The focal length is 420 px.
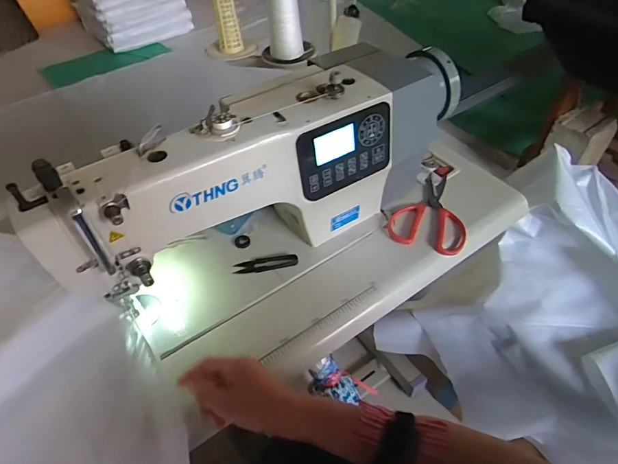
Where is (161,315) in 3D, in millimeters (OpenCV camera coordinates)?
(-210, 119, 603)

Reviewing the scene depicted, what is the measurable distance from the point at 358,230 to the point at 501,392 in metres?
0.507

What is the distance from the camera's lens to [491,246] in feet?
2.945

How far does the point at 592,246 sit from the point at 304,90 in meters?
0.651

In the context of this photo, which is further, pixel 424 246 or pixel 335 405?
pixel 424 246

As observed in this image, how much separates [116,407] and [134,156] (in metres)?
0.296

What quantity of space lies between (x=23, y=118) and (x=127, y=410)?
95.04 inches

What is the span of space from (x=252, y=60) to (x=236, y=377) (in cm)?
73.1

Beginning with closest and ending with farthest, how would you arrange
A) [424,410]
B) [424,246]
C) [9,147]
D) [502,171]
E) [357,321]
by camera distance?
[357,321]
[424,246]
[424,410]
[502,171]
[9,147]

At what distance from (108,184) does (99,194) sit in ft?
0.054

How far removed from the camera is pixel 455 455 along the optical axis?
0.396 metres

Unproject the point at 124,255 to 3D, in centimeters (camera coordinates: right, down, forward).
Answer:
(-20.9, 2.7, 48.2)

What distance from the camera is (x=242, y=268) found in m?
0.649

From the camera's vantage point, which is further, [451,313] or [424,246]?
[451,313]

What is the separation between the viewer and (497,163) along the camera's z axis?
1.854 metres

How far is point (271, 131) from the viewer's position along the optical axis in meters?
0.505

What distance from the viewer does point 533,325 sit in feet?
2.563

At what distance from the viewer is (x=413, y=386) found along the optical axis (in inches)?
48.04

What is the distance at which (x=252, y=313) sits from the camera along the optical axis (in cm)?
56.8

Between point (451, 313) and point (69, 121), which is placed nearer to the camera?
point (451, 313)

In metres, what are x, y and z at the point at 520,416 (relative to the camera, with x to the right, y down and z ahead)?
(0.440, 0.382, 0.853)

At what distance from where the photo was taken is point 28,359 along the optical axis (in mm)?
463

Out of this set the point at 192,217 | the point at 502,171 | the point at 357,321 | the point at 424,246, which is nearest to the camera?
the point at 192,217
